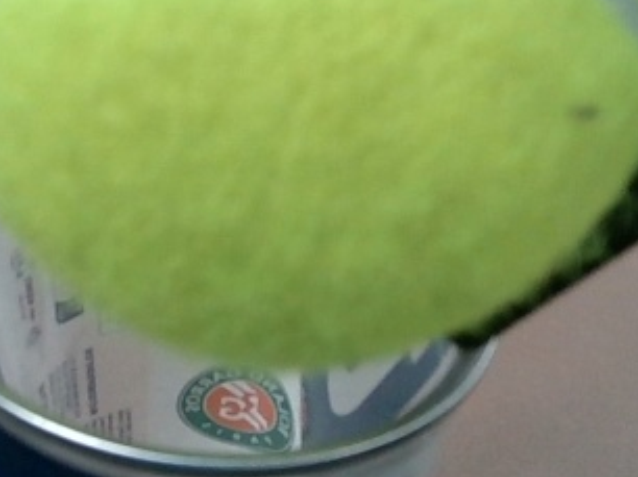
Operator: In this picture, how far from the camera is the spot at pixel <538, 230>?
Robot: Approximately 74 mm
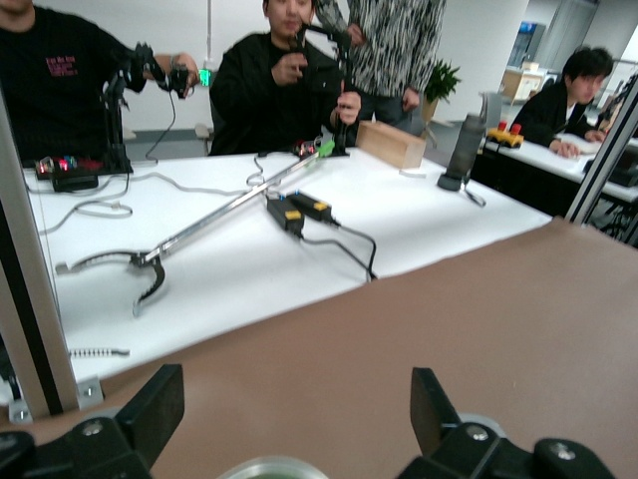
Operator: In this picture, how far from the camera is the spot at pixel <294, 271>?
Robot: Approximately 685 mm
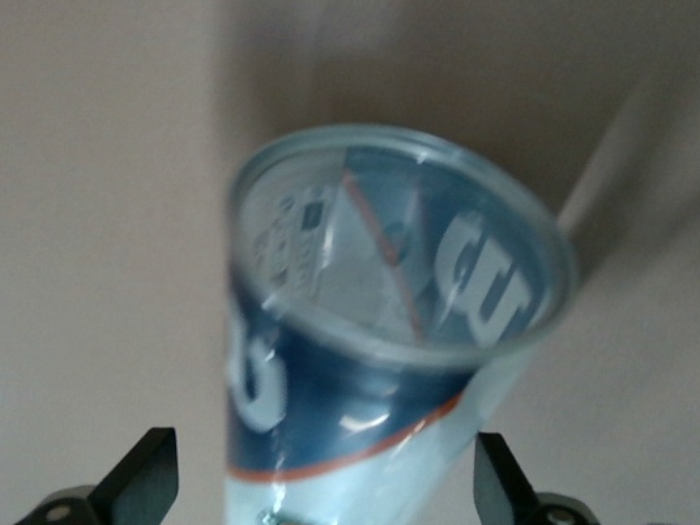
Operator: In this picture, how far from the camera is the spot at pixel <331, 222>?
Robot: Approximately 147 mm
